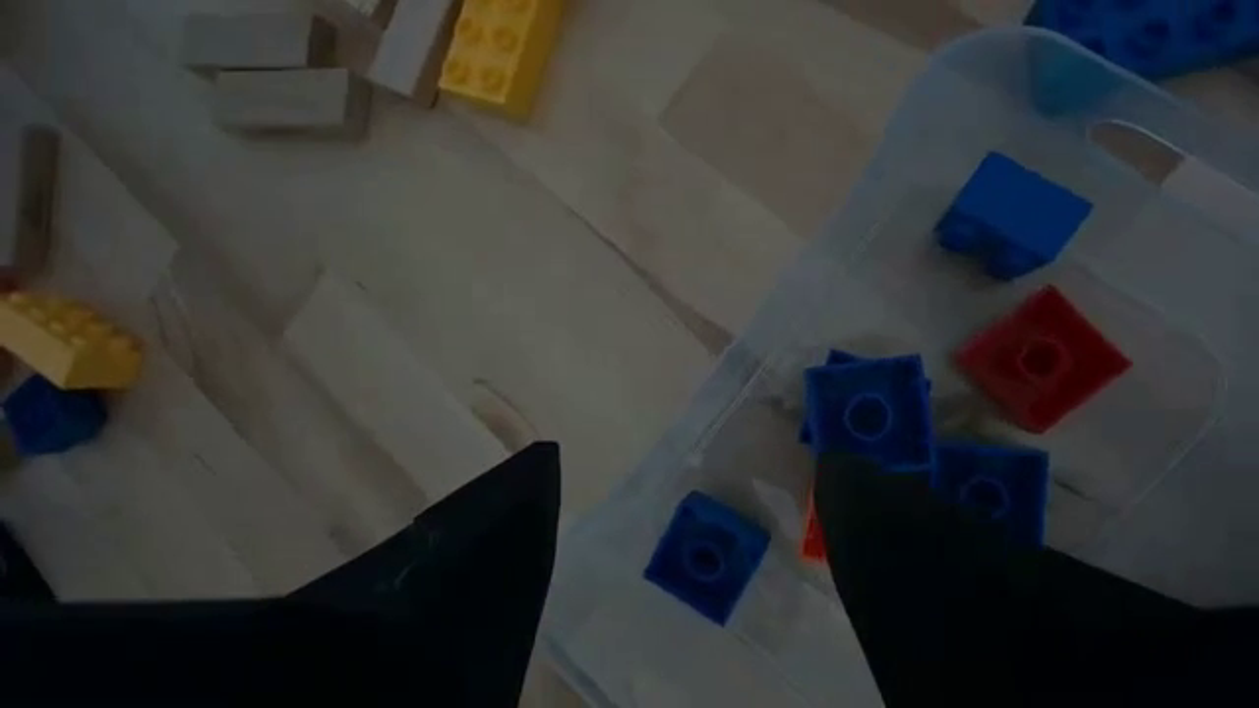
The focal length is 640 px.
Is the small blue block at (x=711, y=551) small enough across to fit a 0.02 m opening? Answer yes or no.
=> no
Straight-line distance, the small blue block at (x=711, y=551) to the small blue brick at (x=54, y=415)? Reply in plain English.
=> It comes to 0.325 m.
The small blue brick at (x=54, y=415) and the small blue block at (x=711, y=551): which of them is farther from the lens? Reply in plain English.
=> The small blue brick is more distant.
